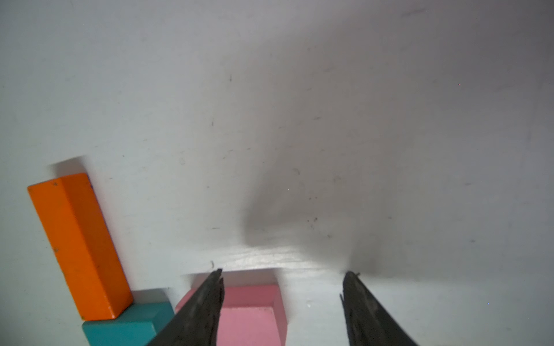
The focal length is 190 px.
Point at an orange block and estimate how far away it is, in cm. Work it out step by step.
Location: (64, 198)
Endpoints: (56, 179), (114, 318)
Span in pixels = sqrt((114 - 56)^2 + (318 - 179)^2) = 151 px
True span: about 8.5 cm
Distance = focal length * true span / span in pixels = 190 * 8.5 / 151 = 10.7 cm
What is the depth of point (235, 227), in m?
0.108
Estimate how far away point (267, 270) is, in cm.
11.0
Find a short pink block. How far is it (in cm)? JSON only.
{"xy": [252, 320], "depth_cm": 10.3}
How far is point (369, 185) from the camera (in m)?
0.091
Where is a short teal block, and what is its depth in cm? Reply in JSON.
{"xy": [127, 330], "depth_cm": 11.9}
